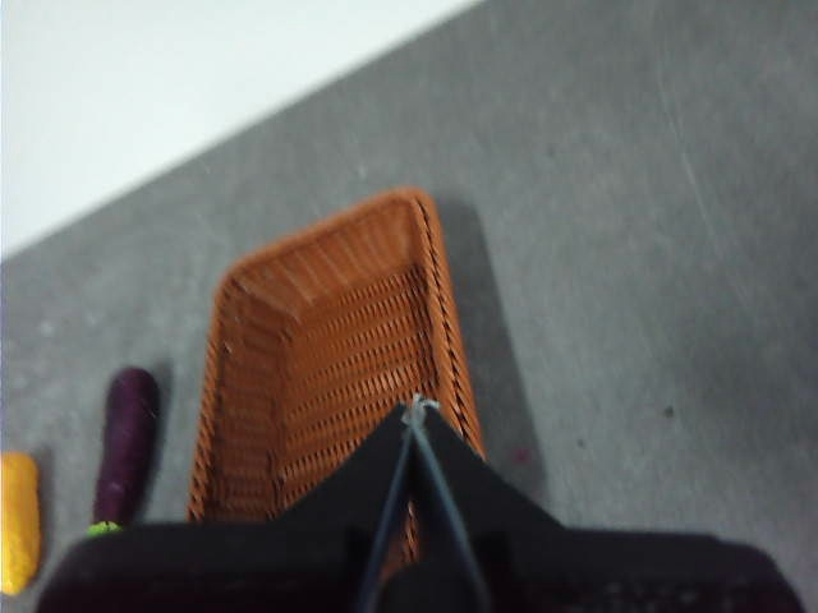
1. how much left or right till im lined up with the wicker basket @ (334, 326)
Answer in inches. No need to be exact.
Best guess: 3 inches left.
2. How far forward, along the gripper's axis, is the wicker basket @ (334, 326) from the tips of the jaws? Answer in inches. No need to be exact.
It's 12 inches.
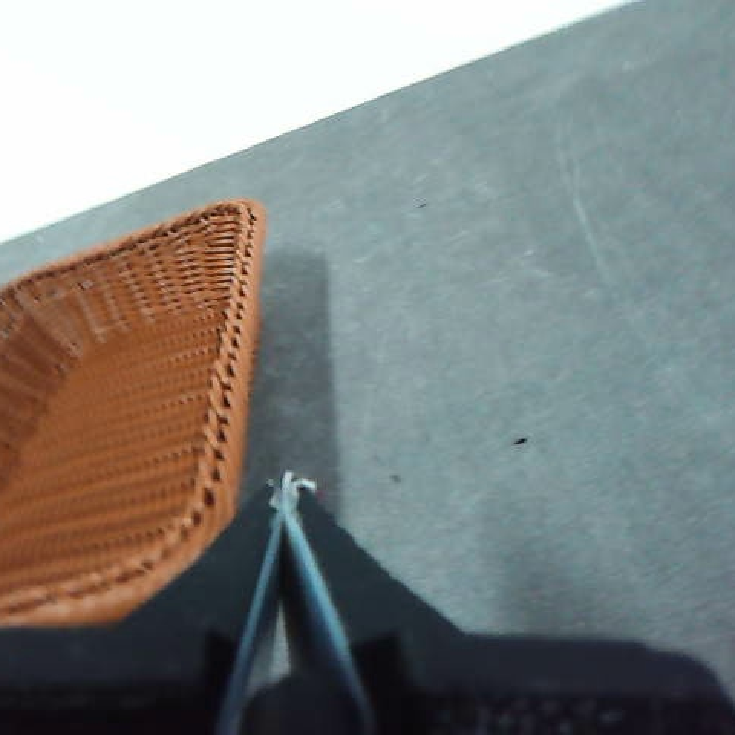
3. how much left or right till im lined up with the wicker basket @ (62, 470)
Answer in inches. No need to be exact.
Best guess: 5 inches left.
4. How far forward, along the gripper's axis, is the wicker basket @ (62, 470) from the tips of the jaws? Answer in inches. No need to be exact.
It's 8 inches.
